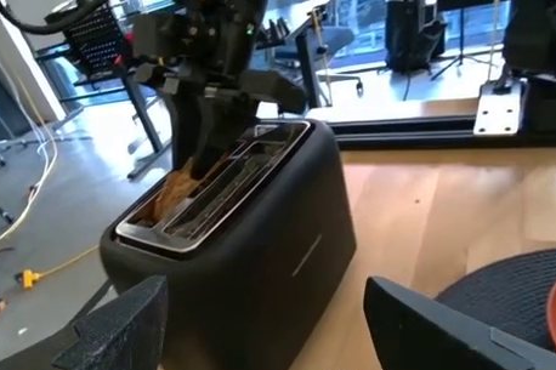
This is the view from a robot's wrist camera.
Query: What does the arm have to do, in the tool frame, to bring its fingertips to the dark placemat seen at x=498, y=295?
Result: right: 24.3 centimetres, then down: 13.4 centimetres, then forward: 22.5 centimetres
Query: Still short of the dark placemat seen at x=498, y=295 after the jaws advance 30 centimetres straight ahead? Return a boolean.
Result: false
